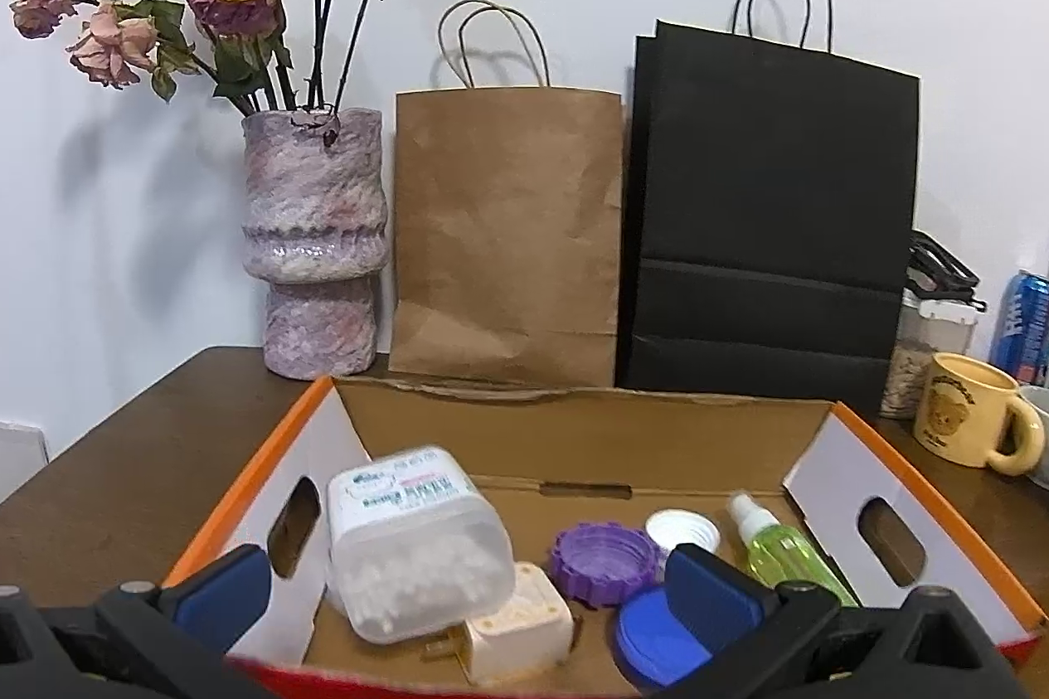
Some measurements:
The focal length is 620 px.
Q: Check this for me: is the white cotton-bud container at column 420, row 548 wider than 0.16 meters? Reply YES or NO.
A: NO
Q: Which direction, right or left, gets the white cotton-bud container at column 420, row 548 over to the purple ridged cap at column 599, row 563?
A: right
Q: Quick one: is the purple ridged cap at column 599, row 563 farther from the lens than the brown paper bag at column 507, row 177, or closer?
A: closer
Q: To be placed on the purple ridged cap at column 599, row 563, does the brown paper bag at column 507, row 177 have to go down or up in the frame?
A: down
